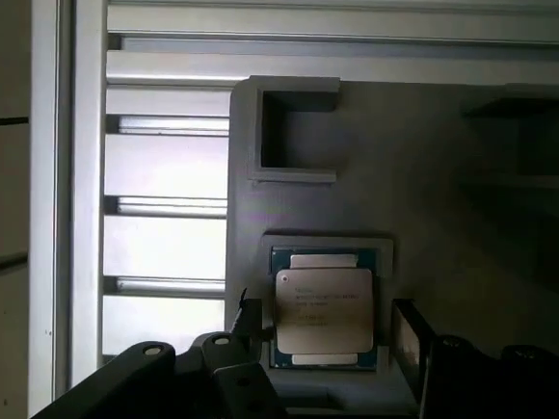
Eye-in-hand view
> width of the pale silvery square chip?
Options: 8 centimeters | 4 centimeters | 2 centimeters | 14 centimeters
4 centimeters
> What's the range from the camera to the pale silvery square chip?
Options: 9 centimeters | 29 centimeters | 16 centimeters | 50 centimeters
16 centimeters
